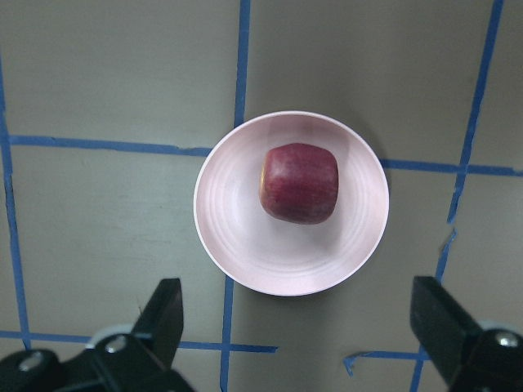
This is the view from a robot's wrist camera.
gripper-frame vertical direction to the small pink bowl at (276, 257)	down
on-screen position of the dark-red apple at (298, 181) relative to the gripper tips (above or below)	above
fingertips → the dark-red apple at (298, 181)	17.1 cm
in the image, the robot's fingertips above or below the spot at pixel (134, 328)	above
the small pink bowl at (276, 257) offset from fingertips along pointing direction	25.3 cm
